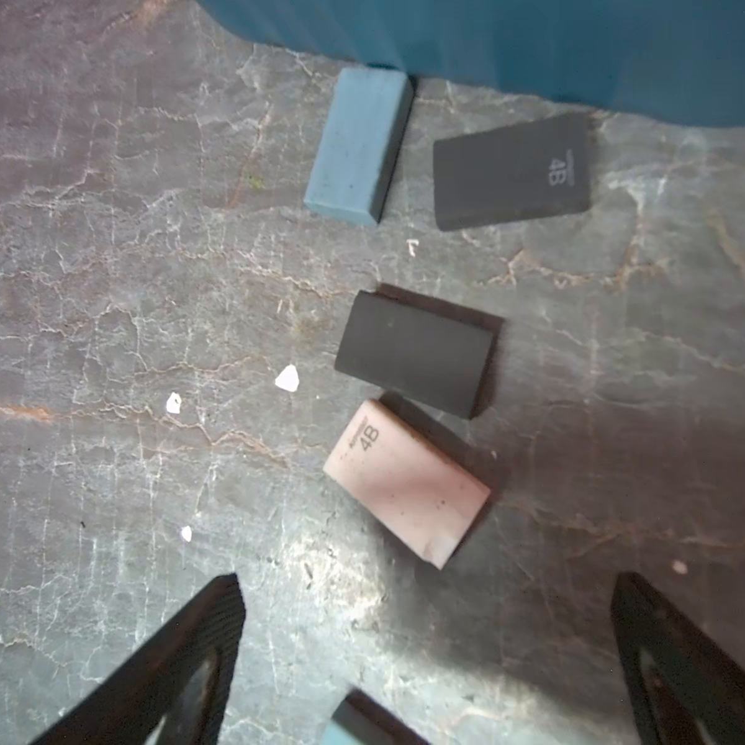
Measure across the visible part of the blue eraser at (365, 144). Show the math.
True size ≈ 2.6 cm
Opposite edges: (322, 133), (396, 152)
Apparent size = √((396 − 322)² + (152 − 133)²) = 76 px
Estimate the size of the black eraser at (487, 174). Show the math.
True size ≈ 4.4 cm
Opposite edges: (434, 182), (588, 160)
Apparent size = √((588 − 434)² + (182 − 160)²) = 156 px
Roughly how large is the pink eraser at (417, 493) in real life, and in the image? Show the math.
True size ≈ 4.4 cm
Opposite edges: (342, 435), (466, 531)
Apparent size = √((466 − 342)² + (531 − 435)²) = 157 px
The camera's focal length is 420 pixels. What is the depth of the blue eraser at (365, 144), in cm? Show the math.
Distance from the camera = focal length × true size ÷ apparent size = 420 × 2.6 ÷ 76 = 14.4 cm
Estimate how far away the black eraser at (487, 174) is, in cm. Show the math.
Distance from the camera = focal length × true size ÷ apparent size = 420 × 4.4 ÷ 156 = 11.8 cm
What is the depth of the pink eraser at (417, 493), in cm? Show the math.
Distance from the camera = focal length × true size ÷ apparent size = 420 × 4.4 ÷ 157 = 11.8 cm
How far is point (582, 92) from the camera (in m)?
0.112
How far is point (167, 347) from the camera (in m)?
0.159
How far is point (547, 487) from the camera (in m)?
0.118
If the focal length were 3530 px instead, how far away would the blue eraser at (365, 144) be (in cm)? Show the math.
Distance from the camera = focal length × true size ÷ apparent size = 3530 × 2.6 ÷ 76 = 120.8 cm
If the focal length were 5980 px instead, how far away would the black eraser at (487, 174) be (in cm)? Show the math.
Distance from the camera = focal length × true size ÷ apparent size = 5980 × 4.4 ÷ 156 = 168.7 cm
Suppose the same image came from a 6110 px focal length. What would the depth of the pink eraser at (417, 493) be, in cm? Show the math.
Distance from the camera = focal length × true size ÷ apparent size = 6110 × 4.4 ÷ 157 = 171.2 cm
